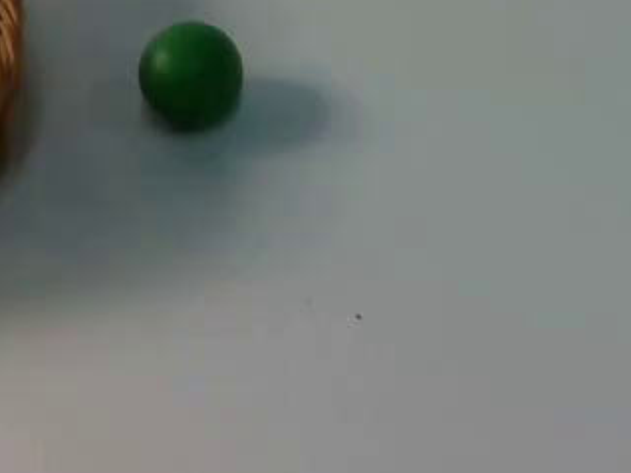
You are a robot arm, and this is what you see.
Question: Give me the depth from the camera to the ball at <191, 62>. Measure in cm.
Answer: It's about 50.6 centimeters away.

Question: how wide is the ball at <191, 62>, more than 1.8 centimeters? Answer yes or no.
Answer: yes

